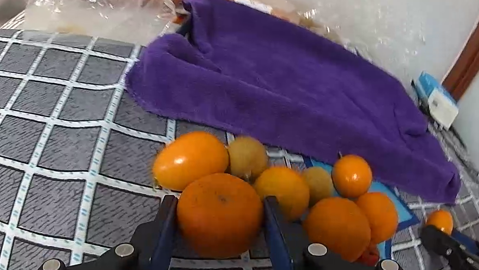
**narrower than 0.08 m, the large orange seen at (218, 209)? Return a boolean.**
true

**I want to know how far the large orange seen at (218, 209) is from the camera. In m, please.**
approx. 0.100 m

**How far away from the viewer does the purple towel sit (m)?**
approx. 0.236 m

